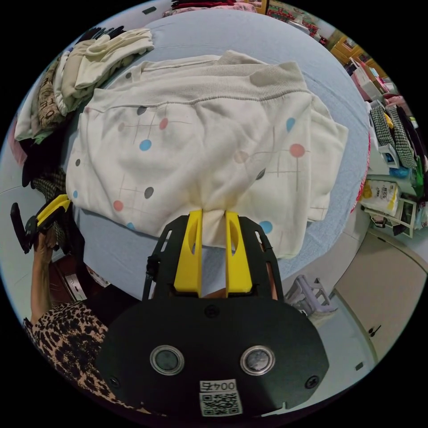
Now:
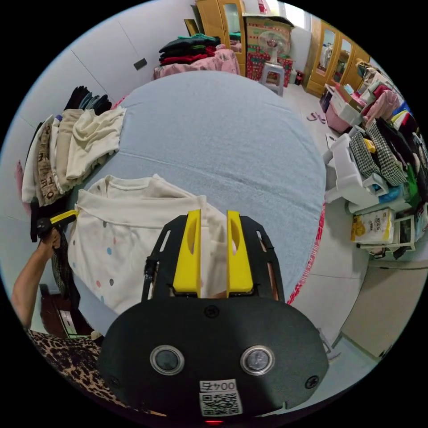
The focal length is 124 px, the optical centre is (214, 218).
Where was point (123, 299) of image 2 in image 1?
[175, 191]
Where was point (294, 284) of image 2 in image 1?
[359, 181]
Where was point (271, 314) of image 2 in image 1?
on the gripper
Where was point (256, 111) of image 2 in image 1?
out of view
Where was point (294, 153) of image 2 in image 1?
out of view
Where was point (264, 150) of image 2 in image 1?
out of view
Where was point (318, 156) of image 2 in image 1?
out of view
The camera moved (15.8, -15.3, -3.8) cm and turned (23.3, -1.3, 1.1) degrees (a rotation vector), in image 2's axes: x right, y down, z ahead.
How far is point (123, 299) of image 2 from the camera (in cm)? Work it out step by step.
In image 1: (175, 191)
Lens distortion: too large to triangulate
Depth by eye ≈ 20.0 cm
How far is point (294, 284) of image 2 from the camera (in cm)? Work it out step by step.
In image 1: (359, 181)
Lens distortion: too large to triangulate
Depth by eye ≈ 19.5 cm
